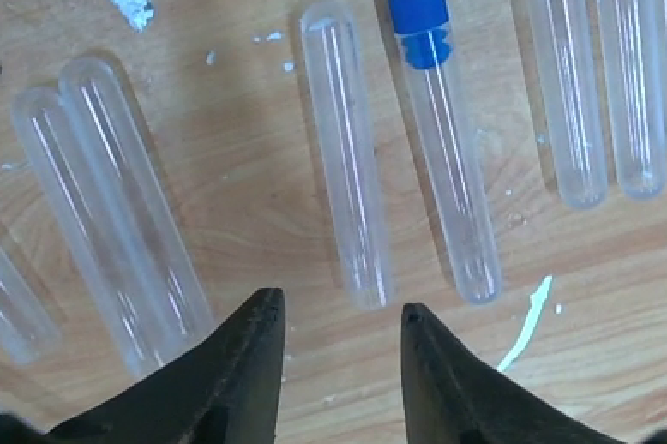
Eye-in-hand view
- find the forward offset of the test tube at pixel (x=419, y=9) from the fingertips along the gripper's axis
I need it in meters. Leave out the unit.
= 0.051
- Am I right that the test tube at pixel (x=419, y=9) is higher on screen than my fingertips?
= Yes
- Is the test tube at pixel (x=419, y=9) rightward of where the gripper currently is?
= Yes
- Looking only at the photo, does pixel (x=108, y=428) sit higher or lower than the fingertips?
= Lower
